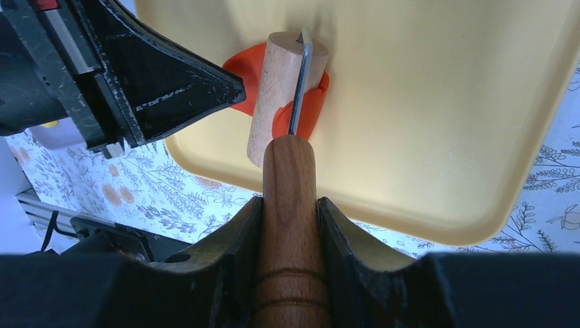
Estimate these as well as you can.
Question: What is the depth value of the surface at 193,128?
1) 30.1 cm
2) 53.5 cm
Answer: 1

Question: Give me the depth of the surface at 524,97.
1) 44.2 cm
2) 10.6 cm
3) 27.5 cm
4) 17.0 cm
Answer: 4

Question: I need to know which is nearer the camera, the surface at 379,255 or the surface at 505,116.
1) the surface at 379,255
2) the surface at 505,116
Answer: 1

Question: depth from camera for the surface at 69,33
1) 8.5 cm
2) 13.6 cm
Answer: 2

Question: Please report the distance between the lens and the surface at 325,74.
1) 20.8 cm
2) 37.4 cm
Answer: 1

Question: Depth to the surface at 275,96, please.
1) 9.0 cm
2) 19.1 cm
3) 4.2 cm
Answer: 2

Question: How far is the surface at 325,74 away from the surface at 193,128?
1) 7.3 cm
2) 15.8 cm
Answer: 2

